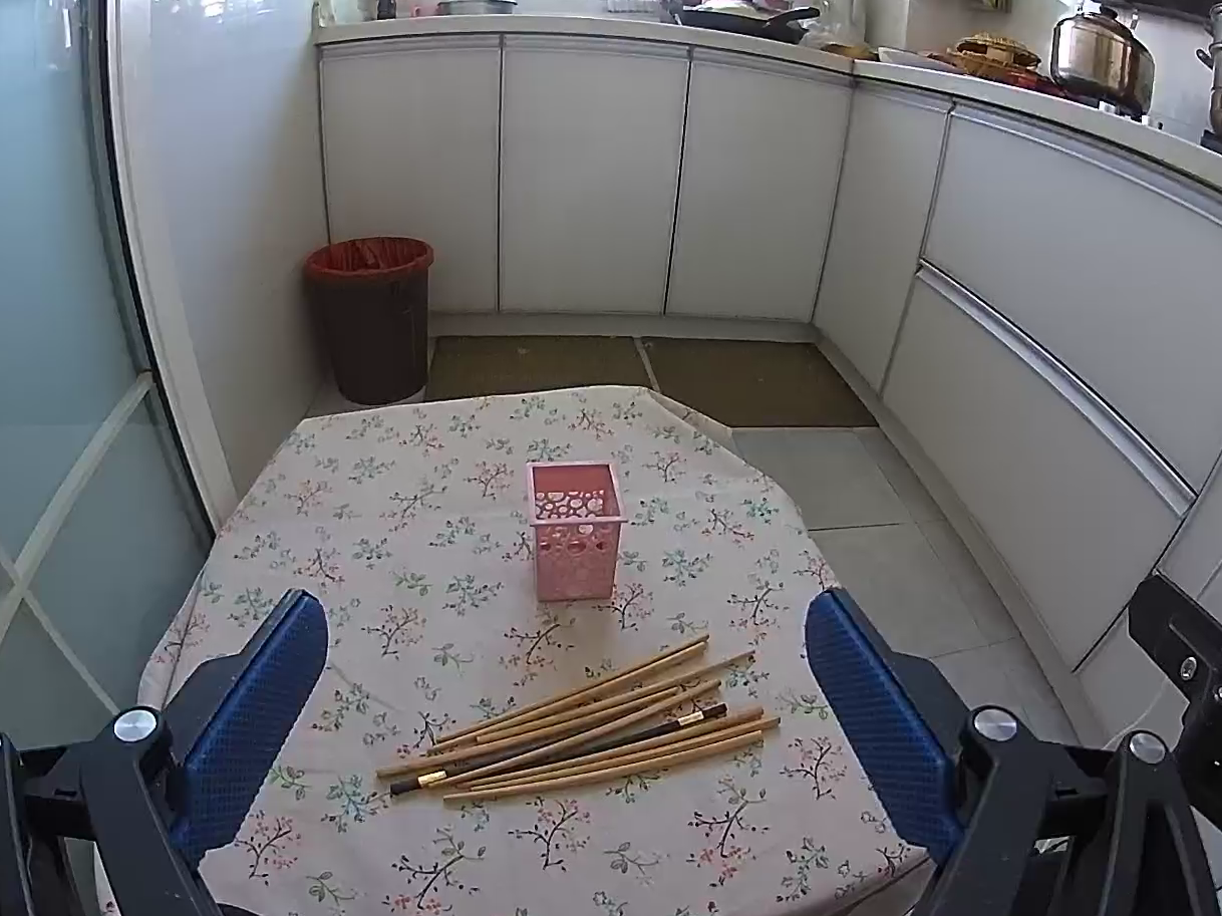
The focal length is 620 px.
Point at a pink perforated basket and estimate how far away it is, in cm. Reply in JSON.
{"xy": [572, 500], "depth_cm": 53.7}
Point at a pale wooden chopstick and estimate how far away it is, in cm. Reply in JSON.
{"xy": [745, 739], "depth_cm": 41.3}
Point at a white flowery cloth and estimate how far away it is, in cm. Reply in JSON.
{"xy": [495, 907], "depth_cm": 30.4}
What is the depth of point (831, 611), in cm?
10.7
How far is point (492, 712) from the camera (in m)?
0.43
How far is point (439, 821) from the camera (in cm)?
35.5
